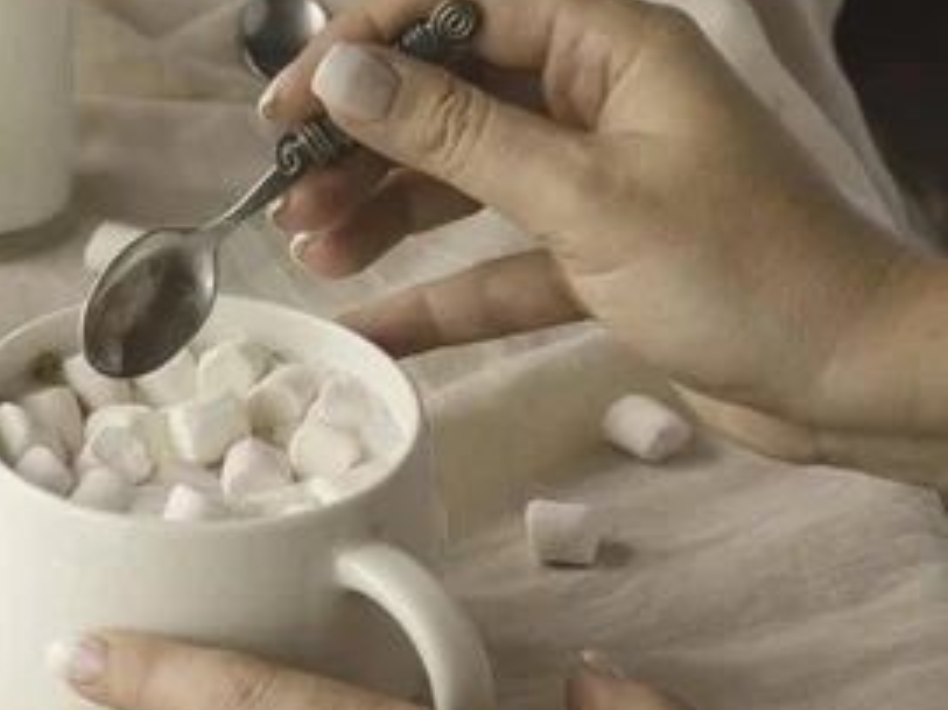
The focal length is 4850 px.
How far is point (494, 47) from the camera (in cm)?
115.5
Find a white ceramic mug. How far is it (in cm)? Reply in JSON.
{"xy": [194, 575], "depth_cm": 106.3}
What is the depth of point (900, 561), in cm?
118.8
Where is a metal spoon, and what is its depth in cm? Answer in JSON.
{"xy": [190, 257], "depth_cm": 116.2}
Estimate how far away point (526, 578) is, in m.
1.189
